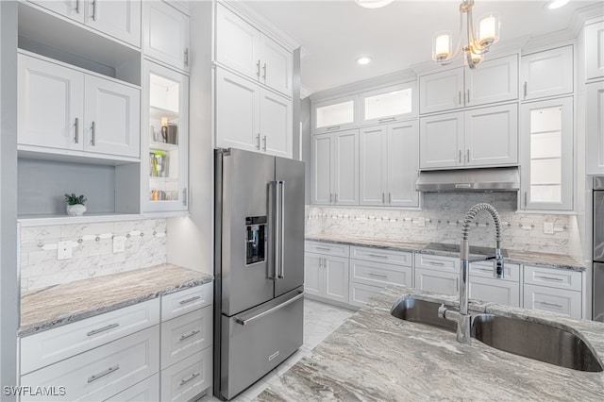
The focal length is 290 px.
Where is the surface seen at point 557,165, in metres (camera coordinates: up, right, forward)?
(0.33, 2.41, 2.75)

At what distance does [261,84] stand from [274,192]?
985mm

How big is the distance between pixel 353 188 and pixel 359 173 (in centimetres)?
22

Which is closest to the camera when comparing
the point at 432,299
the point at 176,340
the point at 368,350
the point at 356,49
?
the point at 368,350

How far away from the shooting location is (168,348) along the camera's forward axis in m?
1.88

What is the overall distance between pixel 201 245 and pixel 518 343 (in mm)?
1963

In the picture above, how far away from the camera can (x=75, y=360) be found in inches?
58.3

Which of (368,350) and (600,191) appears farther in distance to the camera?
(600,191)

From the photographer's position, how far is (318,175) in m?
4.31

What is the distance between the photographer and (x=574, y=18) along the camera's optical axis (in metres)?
2.48

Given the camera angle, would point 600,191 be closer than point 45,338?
No

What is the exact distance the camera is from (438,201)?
12.0ft

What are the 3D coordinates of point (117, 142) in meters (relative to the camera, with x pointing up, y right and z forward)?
(0.38, -1.19, 1.89)

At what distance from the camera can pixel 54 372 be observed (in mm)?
1412

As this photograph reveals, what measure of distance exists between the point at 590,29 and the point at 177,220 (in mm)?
3725

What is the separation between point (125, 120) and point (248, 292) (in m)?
1.45

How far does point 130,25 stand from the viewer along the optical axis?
6.34 feet

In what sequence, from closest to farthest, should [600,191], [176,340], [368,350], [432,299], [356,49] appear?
[368,350] → [432,299] → [176,340] → [600,191] → [356,49]

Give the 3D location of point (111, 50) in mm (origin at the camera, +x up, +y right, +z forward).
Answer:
(1013, -1280, 1965)

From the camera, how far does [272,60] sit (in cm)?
266

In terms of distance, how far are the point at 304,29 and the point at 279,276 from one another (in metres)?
2.19

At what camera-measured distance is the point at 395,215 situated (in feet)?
13.0
